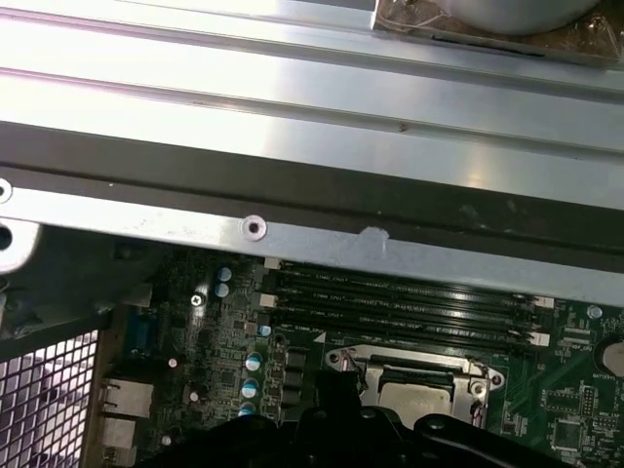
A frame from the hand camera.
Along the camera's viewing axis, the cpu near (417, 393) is 21 centimetres out.
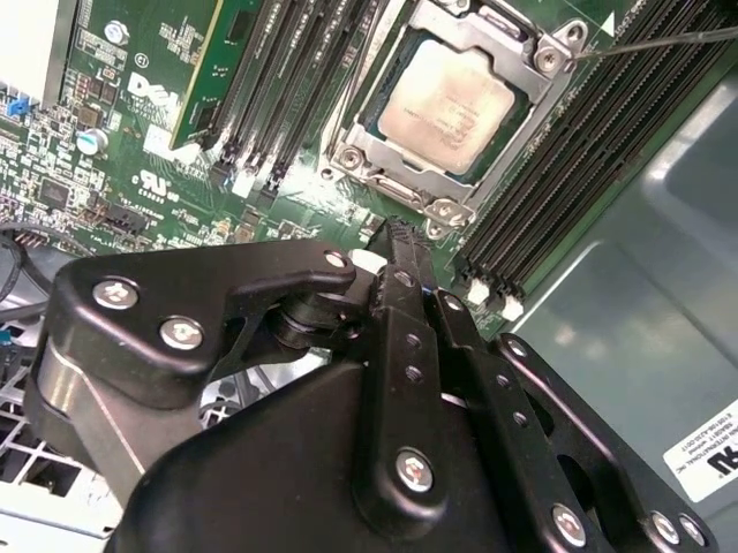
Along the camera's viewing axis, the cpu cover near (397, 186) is 20 centimetres out.
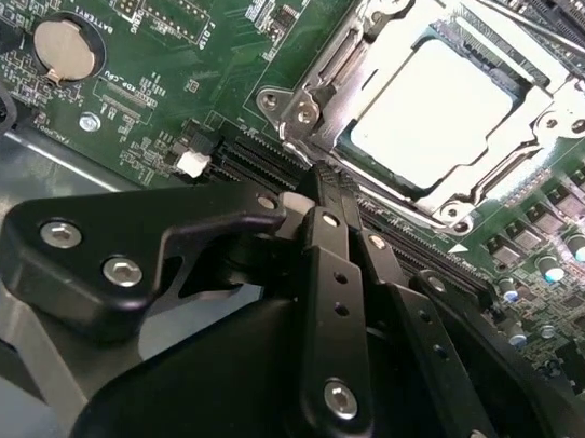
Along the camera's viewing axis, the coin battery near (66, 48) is 14 centimetres out.
